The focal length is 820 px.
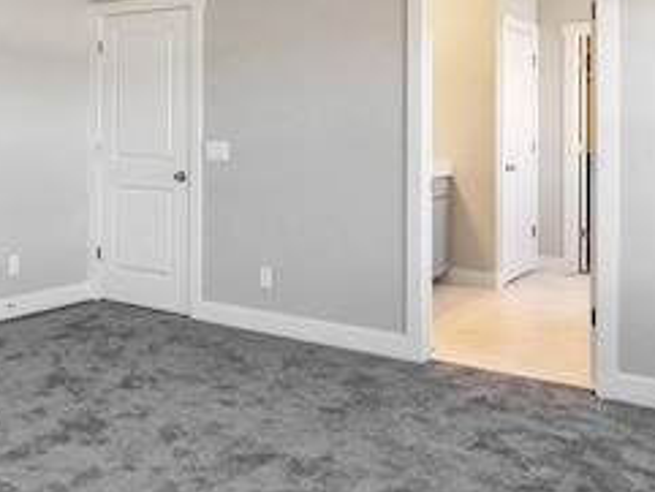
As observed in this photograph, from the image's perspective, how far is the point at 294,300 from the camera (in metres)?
5.11

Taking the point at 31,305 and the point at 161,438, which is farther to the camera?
the point at 31,305

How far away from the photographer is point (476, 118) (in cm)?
696

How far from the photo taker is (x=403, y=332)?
4.77 m

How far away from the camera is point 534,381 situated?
4.48 m

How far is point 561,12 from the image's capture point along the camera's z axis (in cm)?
771

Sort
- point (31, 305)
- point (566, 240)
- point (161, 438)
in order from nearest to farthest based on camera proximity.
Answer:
point (161, 438) < point (31, 305) < point (566, 240)

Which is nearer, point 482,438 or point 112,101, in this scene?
point 482,438

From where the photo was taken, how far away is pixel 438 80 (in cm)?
711

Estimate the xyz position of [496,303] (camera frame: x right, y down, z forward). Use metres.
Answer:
(1.16, 0.39, 6.46)

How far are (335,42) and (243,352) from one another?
6.12ft

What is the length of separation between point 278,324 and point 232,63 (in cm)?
166

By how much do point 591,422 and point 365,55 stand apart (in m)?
2.18

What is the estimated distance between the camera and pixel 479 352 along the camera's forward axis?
5.03m

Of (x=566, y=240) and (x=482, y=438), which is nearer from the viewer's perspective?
(x=482, y=438)

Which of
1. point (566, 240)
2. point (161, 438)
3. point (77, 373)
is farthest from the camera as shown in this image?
point (566, 240)

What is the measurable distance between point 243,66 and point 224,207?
36.0 inches

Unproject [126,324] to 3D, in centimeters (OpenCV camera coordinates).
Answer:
(-129, 50, 516)

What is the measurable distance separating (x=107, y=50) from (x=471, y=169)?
312 cm

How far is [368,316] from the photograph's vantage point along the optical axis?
4878mm

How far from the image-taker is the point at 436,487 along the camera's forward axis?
3109mm

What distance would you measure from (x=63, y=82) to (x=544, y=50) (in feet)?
14.7

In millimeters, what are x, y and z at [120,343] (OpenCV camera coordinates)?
(-1209, 569, 4707)
